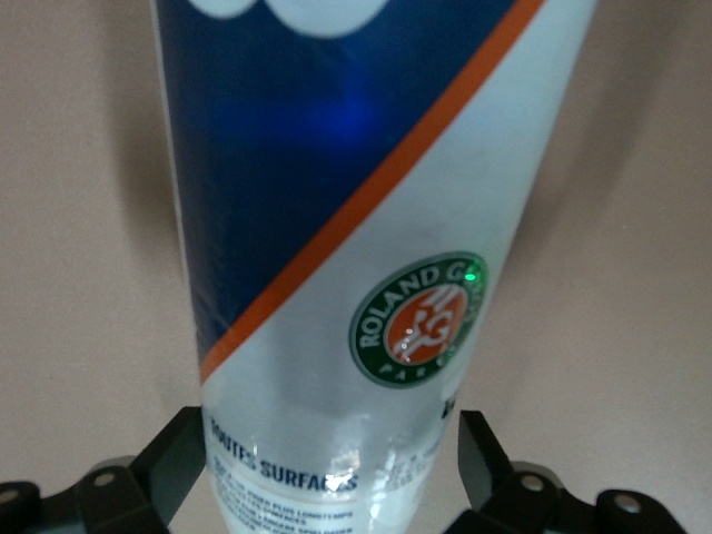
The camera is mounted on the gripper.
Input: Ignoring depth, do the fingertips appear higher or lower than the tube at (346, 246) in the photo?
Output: lower
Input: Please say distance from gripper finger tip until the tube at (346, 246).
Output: 120 millimeters
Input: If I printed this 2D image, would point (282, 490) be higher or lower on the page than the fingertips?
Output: lower
